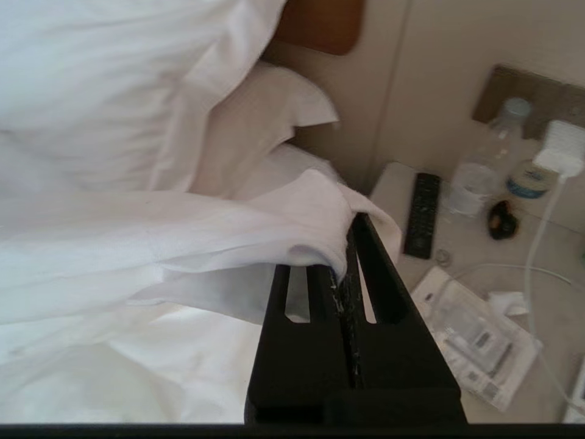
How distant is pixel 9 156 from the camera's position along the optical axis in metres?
0.48

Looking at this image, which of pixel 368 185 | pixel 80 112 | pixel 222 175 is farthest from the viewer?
pixel 368 185

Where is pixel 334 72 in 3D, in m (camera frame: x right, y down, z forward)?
(0.069, -0.243, 0.646)

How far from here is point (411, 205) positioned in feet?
2.24

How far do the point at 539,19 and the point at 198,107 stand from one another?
0.41 metres

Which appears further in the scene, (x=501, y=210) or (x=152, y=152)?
(x=501, y=210)

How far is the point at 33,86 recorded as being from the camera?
44.9 cm

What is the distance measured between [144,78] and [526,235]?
63.3cm

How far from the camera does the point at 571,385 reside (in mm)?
520

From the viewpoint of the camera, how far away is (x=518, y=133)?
512 mm

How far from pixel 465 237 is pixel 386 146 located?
8.46 inches

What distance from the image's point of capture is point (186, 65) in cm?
43.5

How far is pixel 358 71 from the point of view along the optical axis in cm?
62.3

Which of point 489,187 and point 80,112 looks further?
point 489,187

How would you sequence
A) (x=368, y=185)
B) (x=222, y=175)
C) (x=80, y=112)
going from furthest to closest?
(x=368, y=185)
(x=222, y=175)
(x=80, y=112)

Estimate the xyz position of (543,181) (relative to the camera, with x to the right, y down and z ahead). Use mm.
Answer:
(403, -61, 615)

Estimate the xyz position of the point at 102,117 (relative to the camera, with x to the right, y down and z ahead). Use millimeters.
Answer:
(-216, -116, 447)

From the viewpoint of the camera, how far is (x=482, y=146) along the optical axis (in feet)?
1.85

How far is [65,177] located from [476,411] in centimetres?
60.3

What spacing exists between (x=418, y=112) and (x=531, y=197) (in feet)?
0.79

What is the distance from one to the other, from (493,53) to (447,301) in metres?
0.35

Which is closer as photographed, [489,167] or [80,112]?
[80,112]

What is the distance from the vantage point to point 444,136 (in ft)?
2.10
